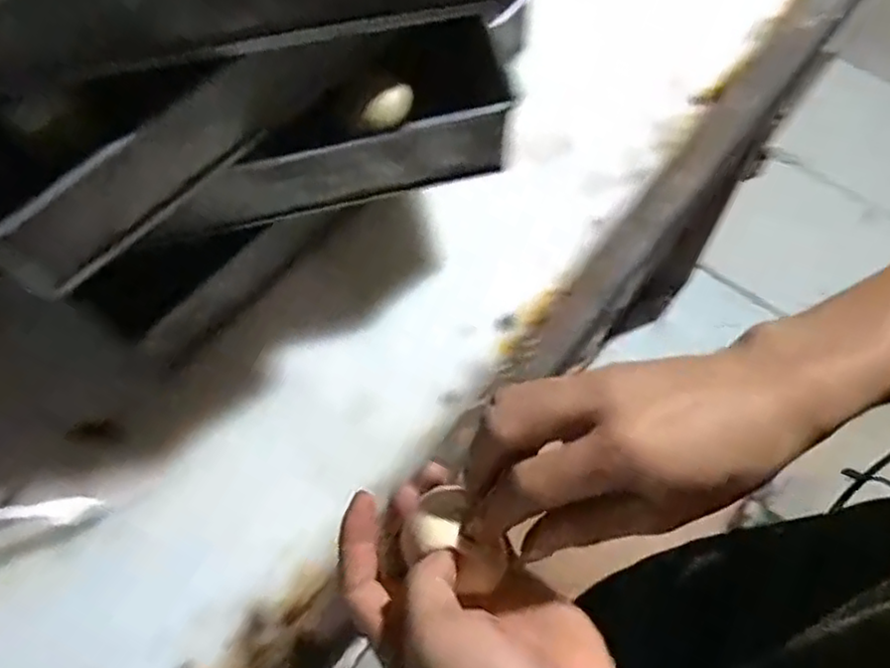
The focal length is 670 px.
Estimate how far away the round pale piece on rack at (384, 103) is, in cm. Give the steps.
Endpoints: (367, 126), (412, 88)
Actual span ≈ 3.9 cm
Span in pixels = √((412 - 367)² + (126 - 88)²) = 59 px
Distance = focal length · actual span / span in pixels = 670 · 3.9 / 59 = 44.3 cm
